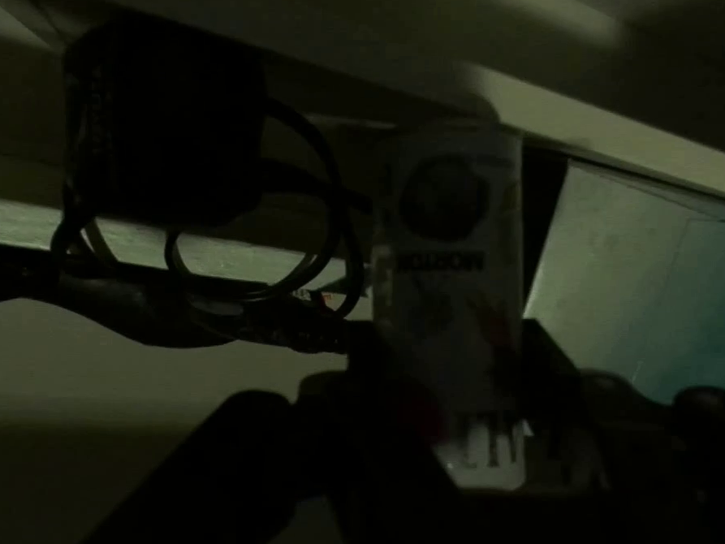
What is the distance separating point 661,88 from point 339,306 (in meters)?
0.543

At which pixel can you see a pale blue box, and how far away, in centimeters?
(683,282), 24.1 centimeters

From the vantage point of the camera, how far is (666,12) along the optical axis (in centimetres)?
59.1

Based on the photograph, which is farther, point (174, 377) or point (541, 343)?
point (174, 377)

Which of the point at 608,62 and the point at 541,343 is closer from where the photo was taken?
the point at 541,343

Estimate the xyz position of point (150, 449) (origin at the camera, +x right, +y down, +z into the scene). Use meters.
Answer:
(-0.217, 0.182, 0.600)

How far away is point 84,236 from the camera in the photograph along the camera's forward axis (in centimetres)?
25.8

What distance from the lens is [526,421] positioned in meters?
0.157

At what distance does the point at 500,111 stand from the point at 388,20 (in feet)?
1.362

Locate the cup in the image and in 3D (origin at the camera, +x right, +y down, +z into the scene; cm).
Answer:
(448, 226), at (2.1, -1.1, 14.5)

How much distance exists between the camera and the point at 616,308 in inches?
9.26

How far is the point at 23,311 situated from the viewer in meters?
0.512

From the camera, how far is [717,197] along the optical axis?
9.31 inches

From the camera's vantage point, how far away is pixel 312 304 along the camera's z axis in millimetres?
319

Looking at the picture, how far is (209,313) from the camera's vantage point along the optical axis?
0.335m

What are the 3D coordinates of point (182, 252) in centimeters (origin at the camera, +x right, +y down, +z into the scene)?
(-8.6, -0.9, 28.0)

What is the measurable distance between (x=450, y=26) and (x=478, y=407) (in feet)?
1.659

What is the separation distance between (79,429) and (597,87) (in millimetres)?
642

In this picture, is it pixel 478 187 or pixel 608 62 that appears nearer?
pixel 478 187
